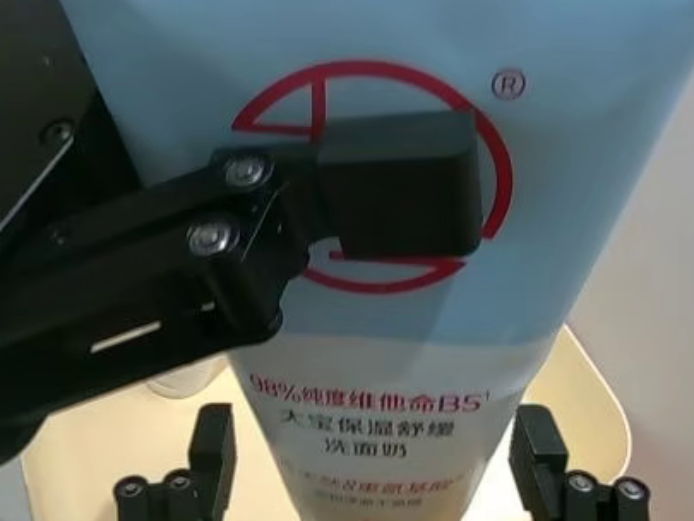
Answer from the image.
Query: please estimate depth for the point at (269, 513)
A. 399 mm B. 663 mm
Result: A
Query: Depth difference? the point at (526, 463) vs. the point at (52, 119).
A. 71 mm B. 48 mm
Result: A
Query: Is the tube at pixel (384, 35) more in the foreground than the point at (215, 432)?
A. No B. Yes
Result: B
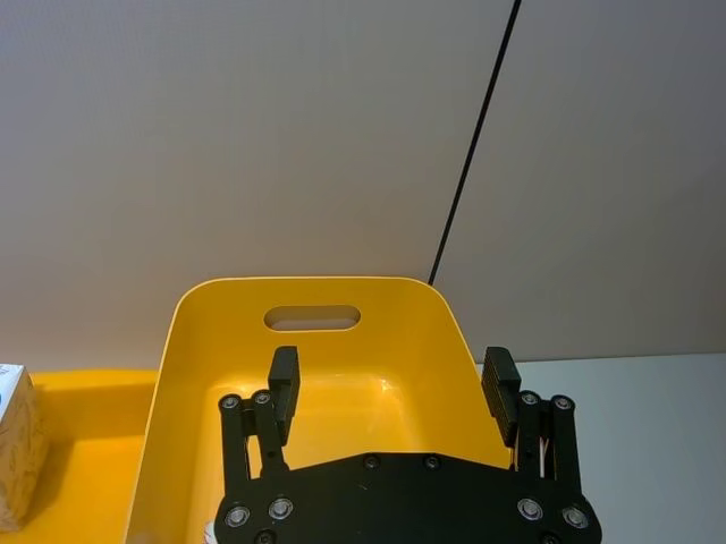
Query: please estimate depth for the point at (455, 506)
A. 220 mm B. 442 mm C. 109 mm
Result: C
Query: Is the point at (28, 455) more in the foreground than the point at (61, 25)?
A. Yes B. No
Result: B
